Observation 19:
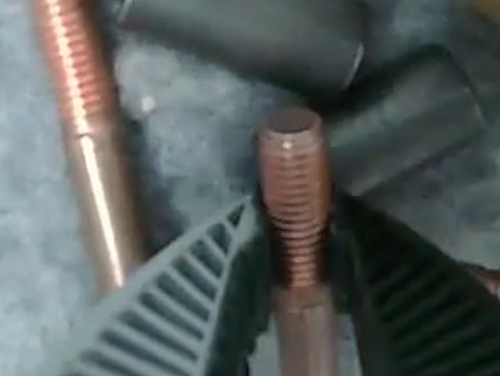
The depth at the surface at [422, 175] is 137mm.
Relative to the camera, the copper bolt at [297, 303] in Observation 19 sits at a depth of 123mm.
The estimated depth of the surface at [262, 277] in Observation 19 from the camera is 120mm.
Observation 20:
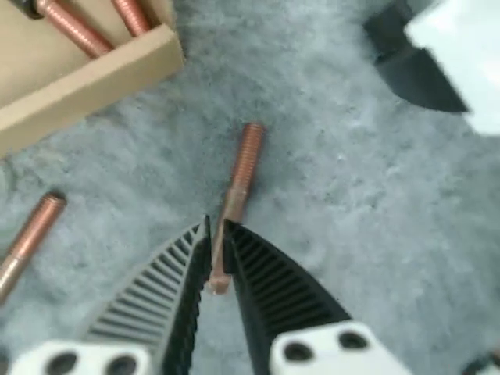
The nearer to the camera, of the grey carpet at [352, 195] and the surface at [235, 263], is the surface at [235, 263].
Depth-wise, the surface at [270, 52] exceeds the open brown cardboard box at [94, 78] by 31mm.
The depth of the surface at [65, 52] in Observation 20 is 155mm.
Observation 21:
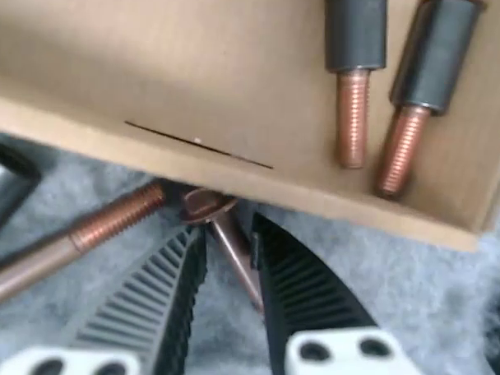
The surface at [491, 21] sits 126mm from the camera.
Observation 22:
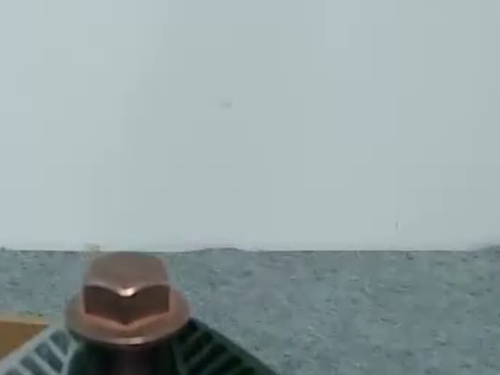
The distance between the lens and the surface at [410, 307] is 494mm.
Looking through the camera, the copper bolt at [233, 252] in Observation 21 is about 121mm away.
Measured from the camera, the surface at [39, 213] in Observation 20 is 154mm away.
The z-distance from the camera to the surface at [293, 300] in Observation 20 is 91mm.
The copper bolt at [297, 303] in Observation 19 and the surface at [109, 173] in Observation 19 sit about 36mm from each other.
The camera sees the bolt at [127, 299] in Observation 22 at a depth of 105mm.
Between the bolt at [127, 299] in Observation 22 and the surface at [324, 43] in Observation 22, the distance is 449mm.
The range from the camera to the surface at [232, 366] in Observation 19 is 103mm.
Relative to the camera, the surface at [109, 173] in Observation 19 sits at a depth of 127mm.
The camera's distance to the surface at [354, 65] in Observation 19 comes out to 120mm.
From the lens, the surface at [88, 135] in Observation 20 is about 156mm away.
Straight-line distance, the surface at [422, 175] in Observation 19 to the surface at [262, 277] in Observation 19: 37mm.
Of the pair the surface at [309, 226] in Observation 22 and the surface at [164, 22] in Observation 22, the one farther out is the surface at [309, 226] in Observation 22.
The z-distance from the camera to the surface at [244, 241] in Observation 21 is 123mm.
